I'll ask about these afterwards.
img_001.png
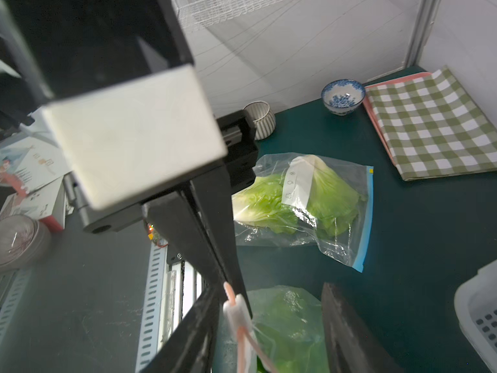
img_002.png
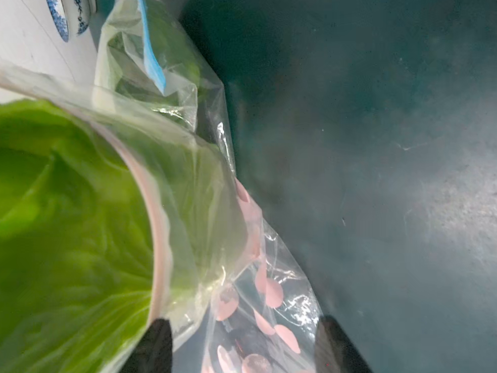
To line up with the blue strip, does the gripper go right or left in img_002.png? left
